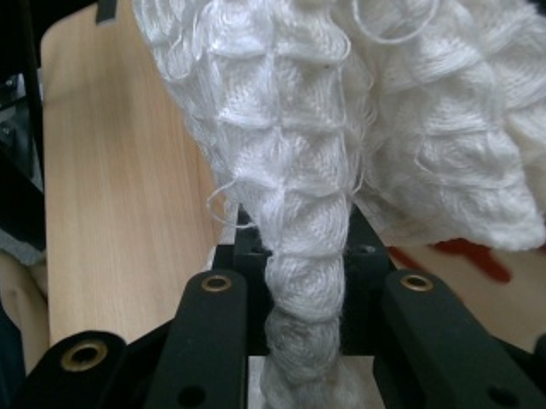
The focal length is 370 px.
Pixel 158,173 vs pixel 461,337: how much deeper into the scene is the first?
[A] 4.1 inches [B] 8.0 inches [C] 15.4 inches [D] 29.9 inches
B
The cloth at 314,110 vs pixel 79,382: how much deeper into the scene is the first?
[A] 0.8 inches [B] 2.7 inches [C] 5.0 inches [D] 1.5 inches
A
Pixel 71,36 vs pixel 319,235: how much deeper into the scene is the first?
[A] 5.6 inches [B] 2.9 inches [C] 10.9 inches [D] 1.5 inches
C
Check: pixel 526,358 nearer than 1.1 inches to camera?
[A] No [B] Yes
A
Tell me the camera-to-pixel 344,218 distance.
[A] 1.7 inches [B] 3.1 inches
B
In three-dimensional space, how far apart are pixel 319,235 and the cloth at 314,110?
1.0 inches.
